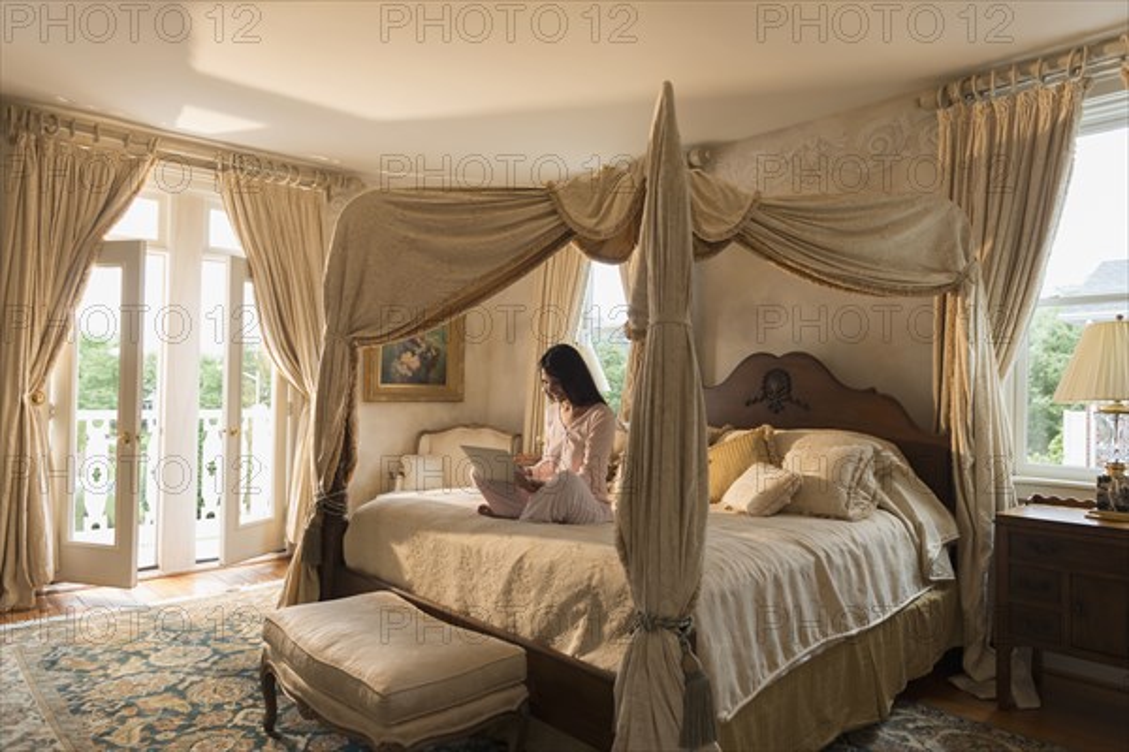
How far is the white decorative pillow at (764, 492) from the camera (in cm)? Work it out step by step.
Endpoints: (725, 492), (797, 492)
Actual span ≈ 32.9 cm
Apparent span = 797 - 725 = 72 px
Focal length ≈ 750 px
Depth = focal length * actual span / apparent span = 750 * 32.9 / 72 = 342.7 cm
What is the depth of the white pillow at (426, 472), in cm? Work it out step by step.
Endpoints: (400, 471), (445, 471)
Actual span ≈ 35.7 cm
Apparent span = 445 - 400 = 45 px
Depth = focal length * actual span / apparent span = 750 * 35.7 / 45 = 595.0 cm
